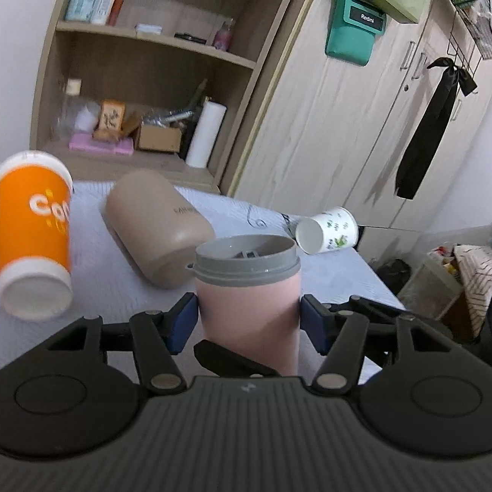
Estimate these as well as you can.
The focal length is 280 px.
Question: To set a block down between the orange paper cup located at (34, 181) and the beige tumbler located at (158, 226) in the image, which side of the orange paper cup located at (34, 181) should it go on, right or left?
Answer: right

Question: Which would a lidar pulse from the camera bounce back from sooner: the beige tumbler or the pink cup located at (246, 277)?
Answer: the pink cup

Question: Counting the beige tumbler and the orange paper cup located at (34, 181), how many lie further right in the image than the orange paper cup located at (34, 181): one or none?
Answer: one

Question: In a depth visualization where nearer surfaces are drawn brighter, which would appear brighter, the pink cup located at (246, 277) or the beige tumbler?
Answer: the pink cup

